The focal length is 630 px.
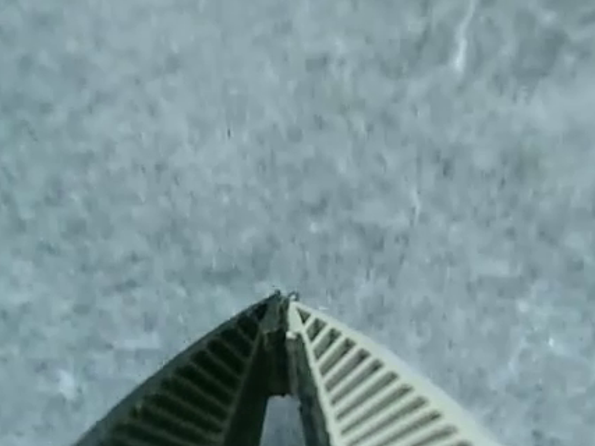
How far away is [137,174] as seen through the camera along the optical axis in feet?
0.462

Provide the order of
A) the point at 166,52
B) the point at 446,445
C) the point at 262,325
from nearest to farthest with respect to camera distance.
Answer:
the point at 446,445 < the point at 262,325 < the point at 166,52

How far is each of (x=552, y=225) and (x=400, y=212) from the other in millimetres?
31

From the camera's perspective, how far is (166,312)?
5.40 inches

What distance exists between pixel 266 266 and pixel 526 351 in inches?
2.21

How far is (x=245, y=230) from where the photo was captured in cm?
13.6

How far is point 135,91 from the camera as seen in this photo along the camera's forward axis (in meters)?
0.142

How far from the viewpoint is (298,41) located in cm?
13.8

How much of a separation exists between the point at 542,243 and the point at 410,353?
0.116 ft

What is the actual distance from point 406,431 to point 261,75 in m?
0.082

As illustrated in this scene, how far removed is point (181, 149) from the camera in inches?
5.51

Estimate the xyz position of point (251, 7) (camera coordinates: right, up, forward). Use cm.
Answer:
(-1.0, 4.8, 14.0)

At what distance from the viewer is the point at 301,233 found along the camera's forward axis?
0.442 feet

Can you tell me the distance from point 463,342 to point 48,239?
9.3 centimetres

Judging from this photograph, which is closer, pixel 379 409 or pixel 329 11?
pixel 379 409

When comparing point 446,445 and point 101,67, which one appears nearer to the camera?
point 446,445

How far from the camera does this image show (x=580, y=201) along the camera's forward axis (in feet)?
0.418

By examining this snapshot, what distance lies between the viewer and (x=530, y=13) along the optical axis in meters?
0.132

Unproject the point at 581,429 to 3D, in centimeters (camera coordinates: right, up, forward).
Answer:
(5.6, -4.1, 12.4)

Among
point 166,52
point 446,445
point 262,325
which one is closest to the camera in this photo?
point 446,445

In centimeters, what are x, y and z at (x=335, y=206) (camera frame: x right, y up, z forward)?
(0.8, 0.3, 13.4)

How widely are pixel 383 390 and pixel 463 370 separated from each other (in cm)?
3.4

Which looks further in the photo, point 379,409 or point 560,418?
point 560,418
